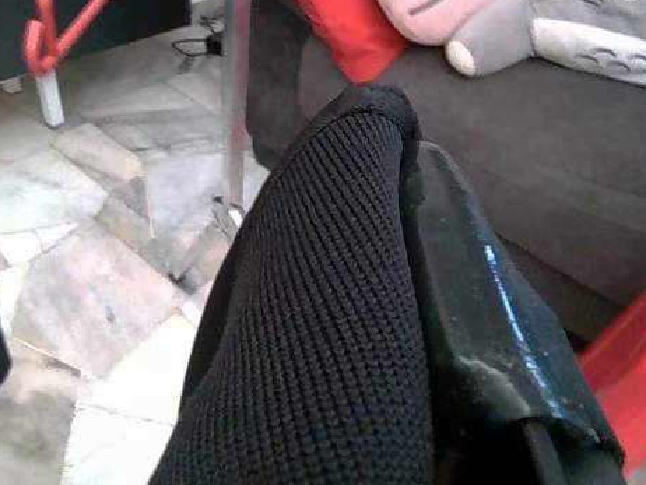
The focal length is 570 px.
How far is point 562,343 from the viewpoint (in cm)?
6.8

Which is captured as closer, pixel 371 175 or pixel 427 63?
pixel 371 175

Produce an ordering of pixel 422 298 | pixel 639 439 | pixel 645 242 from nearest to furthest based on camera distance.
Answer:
pixel 422 298 → pixel 639 439 → pixel 645 242

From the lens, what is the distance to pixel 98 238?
1160 mm

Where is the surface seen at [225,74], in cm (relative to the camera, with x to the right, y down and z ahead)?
(-12.2, -21.2, 69.3)

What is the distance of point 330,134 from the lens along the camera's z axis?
77 mm

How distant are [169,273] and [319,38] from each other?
0.538 meters

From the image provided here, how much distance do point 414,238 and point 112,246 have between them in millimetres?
1170

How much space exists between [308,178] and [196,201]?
1246 millimetres

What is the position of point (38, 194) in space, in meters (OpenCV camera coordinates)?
(-0.644, -0.108, 1.232)

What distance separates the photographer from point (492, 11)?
88.6 cm

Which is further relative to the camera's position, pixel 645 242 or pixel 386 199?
pixel 645 242

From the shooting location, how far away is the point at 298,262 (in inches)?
2.45

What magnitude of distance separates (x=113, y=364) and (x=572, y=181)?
2.581 ft

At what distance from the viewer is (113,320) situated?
3.333 ft

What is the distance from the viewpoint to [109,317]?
3.346 ft

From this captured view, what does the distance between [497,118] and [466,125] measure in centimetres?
4.7

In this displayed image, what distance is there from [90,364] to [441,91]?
0.745 meters

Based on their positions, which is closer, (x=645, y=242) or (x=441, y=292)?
(x=441, y=292)

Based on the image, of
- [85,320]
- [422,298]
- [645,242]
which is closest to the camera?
[422,298]

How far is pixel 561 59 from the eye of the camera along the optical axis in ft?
2.970

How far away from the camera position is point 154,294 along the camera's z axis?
1072 mm

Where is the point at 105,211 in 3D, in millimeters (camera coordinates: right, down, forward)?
(-482, -69, 1222)
